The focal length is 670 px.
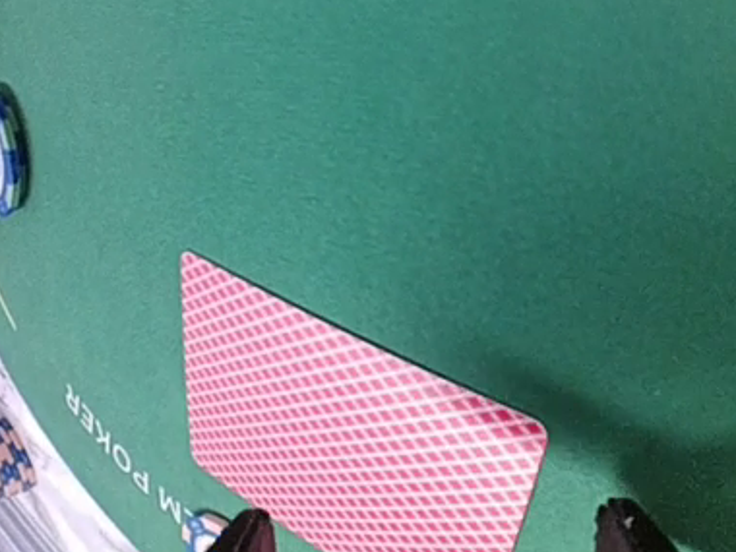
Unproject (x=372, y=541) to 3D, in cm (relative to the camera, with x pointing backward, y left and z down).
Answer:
(-13.9, 0.0, 5.8)

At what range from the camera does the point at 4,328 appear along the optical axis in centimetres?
24.1

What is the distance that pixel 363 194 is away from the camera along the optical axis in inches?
4.35

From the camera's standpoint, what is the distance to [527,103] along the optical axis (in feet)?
0.289

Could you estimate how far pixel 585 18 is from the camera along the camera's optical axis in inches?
3.11

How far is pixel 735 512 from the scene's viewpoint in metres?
0.087

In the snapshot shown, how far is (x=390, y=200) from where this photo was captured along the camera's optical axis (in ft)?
0.353

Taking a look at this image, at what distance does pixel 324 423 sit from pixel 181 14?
0.288ft

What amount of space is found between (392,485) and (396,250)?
5.0 centimetres

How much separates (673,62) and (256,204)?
0.264ft

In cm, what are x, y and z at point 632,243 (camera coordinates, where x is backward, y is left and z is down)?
(-8.5, -3.6, -0.4)

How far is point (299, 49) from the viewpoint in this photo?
4.30 inches

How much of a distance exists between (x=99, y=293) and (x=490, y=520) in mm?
122

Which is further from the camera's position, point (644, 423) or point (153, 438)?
point (153, 438)

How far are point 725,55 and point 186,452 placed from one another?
0.524 ft

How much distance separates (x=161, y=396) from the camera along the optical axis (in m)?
0.174

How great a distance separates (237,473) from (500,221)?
0.336ft

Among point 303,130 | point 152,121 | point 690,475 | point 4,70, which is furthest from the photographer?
point 4,70

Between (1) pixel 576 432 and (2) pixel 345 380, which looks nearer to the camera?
(1) pixel 576 432

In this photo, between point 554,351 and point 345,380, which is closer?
point 554,351

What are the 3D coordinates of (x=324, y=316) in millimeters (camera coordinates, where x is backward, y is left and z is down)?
(-125, 8, 8)

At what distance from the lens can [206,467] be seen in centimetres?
17.2

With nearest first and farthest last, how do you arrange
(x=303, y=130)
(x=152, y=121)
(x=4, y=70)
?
(x=303, y=130), (x=152, y=121), (x=4, y=70)
